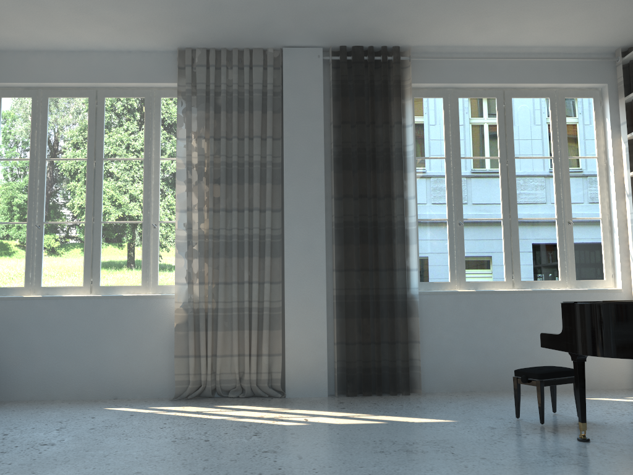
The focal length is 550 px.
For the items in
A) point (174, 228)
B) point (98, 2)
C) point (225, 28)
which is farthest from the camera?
point (174, 228)

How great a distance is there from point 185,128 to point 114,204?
974 millimetres

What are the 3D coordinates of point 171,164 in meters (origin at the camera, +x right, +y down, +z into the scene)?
(-1.38, -0.76, 5.23)

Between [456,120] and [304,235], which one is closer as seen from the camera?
[304,235]

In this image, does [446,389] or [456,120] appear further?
[456,120]

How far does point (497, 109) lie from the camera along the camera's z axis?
540cm

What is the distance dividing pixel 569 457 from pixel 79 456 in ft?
8.75

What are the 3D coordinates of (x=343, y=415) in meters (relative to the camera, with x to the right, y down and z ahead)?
(0.20, 1.26, 4.05)

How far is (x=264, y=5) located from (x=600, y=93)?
344 cm

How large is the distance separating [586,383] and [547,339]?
6.44 feet

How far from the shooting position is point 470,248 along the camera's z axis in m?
5.25

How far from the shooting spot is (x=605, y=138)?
5.41m

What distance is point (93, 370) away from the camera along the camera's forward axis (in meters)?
4.90

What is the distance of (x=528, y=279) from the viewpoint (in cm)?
524

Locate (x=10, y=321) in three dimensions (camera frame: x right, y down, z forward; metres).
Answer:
(-2.74, 0.70, 4.92)

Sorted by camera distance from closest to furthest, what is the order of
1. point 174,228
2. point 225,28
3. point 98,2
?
point 98,2
point 225,28
point 174,228

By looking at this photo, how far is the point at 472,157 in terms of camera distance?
5337 millimetres

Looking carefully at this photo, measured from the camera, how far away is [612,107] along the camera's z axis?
5.34m

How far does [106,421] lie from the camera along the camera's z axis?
396 centimetres

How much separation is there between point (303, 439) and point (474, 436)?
1.05 m

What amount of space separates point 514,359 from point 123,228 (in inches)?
151

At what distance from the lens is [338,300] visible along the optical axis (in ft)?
16.5

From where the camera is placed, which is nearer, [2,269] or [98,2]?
[98,2]
